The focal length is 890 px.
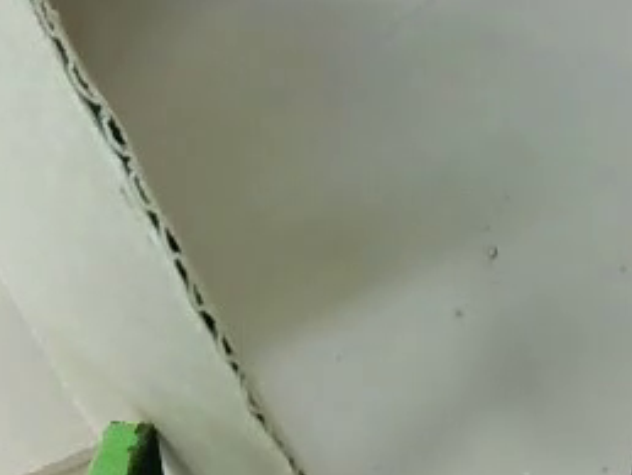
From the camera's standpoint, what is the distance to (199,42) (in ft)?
0.945

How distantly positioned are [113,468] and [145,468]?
0.010 m

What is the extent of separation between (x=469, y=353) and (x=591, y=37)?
0.125 m

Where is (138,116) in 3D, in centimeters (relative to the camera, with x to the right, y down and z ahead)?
(-6.0, -4.1, 29.4)

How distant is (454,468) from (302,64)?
169mm

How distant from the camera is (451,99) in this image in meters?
0.300

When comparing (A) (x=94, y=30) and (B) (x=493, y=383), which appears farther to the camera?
(B) (x=493, y=383)

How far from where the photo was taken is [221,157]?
30.0 centimetres

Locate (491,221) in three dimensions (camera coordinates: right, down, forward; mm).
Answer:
(63, -5, 314)

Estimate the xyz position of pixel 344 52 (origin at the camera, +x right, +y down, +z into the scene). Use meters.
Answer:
(0.009, -0.062, 0.293)

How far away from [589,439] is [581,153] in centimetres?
12.0

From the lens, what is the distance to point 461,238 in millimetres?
316

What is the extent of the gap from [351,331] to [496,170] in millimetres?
78

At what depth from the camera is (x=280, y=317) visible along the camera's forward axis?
318 mm

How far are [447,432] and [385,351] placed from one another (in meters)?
0.044

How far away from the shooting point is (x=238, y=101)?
0.295m

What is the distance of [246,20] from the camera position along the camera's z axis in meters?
0.287

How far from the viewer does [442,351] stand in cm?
32.8

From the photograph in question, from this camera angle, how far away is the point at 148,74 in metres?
0.290
